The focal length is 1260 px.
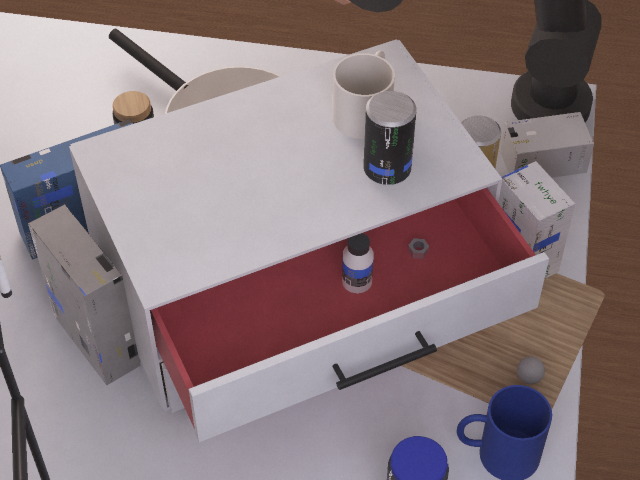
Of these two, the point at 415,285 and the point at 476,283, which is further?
the point at 415,285

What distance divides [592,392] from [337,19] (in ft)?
4.58

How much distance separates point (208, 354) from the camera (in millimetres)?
1684

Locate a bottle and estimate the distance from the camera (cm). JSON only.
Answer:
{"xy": [357, 264], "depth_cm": 169.8}

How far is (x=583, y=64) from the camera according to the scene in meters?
1.99

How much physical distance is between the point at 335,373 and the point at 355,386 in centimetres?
19.0

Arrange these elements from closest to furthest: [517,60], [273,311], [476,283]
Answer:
[476,283]
[273,311]
[517,60]

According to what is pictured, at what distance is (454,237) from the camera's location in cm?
181.0

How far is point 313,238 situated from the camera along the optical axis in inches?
65.23

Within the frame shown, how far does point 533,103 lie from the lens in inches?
83.31

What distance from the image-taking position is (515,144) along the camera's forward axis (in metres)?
2.01

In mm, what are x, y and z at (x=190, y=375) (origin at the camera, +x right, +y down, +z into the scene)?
(-171, 179, 1663)

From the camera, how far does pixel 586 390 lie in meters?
2.88

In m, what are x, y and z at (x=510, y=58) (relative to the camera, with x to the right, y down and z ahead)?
(0.542, -0.516, 3.575)

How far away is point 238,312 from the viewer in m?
1.73

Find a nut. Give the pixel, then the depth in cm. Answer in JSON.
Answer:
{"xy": [420, 244], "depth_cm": 179.3}

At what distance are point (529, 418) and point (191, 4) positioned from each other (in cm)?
230.5

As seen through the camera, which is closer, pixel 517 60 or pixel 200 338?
pixel 200 338

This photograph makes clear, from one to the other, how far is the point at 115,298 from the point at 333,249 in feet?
1.05
